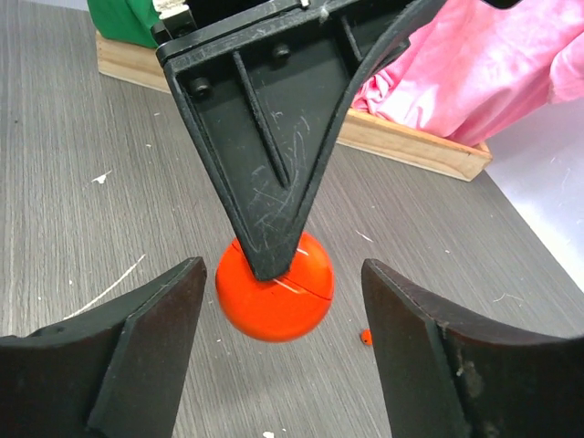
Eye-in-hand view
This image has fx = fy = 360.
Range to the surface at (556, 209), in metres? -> Looks like 0.560 metres.
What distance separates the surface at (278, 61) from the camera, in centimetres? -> 12.3 centimetres.
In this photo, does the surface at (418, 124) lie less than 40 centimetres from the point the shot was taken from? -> No.
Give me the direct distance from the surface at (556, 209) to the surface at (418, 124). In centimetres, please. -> About 25.8 centimetres apart.
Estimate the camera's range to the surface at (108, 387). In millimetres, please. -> Its depth is about 74 millimetres.
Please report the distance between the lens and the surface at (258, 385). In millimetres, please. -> Estimated at 288 millimetres.
